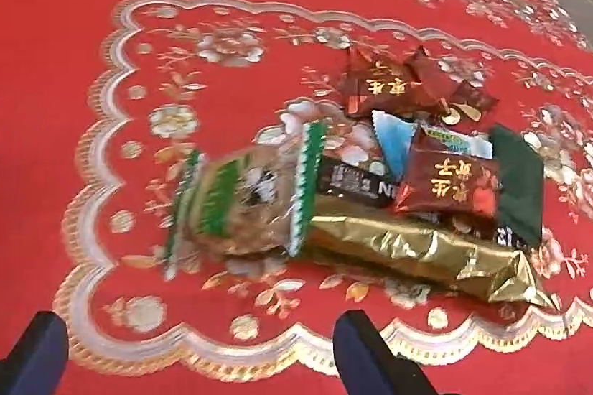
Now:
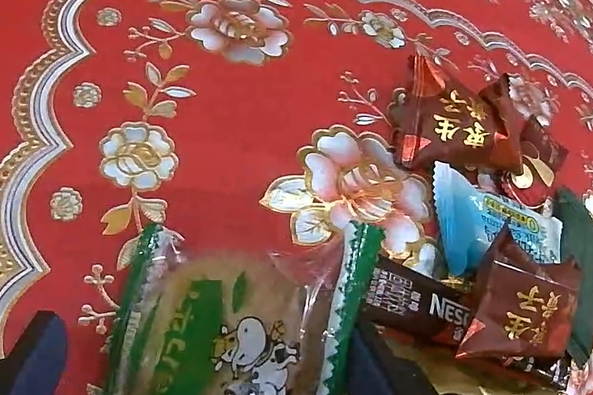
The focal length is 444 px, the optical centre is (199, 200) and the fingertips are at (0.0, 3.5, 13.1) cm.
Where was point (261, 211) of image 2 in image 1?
[254, 145]
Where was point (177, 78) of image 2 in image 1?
[193, 79]
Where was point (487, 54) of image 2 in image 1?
[422, 44]
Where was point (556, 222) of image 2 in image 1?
[484, 142]
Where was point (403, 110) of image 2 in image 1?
[346, 82]
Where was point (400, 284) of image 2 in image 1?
[353, 175]
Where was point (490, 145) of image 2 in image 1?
[410, 91]
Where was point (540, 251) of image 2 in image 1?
[463, 152]
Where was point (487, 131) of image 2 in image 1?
[405, 82]
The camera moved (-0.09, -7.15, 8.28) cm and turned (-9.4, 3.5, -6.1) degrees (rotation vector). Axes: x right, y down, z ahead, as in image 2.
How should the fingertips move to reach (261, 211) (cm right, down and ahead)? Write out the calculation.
In image 1: (254, 145)
Lens distortion: small
With the camera's turn undone = (254, 145) rotated by (9.4, -3.5, 6.1) degrees = (238, 74)
Shift in y = 74 - 211 = -137 px
Pixels from centre = 74 - 200 = -126 px
Depth = (focal length × move down - pixels from centre × move ahead) / shift = (444 × (-7.15) - (-126) × 8.28) / (-137) = (-3174.6 - (-1043.28)) / (-137) = -2131.32 / (-137) = 15.6 cm
Right of the camera = (x - centre x) × depth / focal length = (261 - 199) × 15.6 / 444 = 2.2 cm
Down from the camera = (y - centre y) × depth / focal length = (211 - 200) × 15.6 / 444 = 0.4 cm
Offset = (right, down, depth) - fingertips = (2.2, 0.4, 15.6) - (0.0, 3.5, 13.1) = (2.2, -3.1, 2.5) cm
Is that point where the fingertips would close? no
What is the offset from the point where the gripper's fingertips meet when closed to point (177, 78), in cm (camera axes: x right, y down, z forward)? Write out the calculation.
In image 1: (193, 79)
Lens distortion: small
With the camera's turn undone = (193, 79) rotated by (9.4, -3.5, 6.1) degrees = (182, -5)
Shift in y = -5 - 78 = -83 px
Pixels from centre = -5 - 200 = -205 px
Depth = (focal length × move down - pixels from centre × move ahead) / shift = (444 × (-7.15) - (-205) × 8.28) / (-83) = (-3174.6 - (-1697.4)) / (-83) = -1477.2 / (-83) = 17.8 cm
Right of the camera = (x - centre x) × depth / focal length = (177 - 199) × 17.8 / 444 = -0.9 cm
Down from the camera = (y - centre y) × depth / focal length = (78 - 200) × 17.8 / 444 = -4.9 cm
Offset = (right, down, depth) - fingertips = (-0.9, -4.9, 17.8) - (0.0, 3.5, 13.1) = (-0.9, -8.4, 4.7) cm
Is that point where the fingertips would close? no
